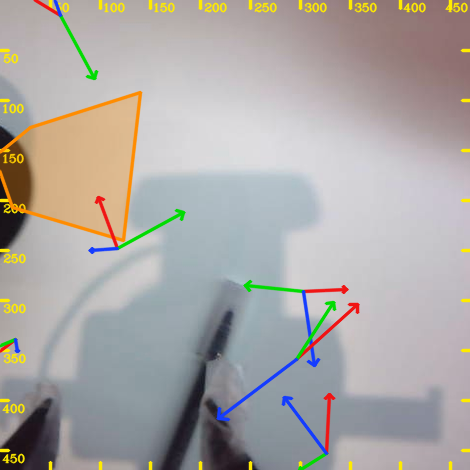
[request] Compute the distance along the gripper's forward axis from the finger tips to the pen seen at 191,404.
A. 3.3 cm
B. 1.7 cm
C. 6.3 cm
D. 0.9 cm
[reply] C
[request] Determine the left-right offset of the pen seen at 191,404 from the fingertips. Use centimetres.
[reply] Right 1.6 cm
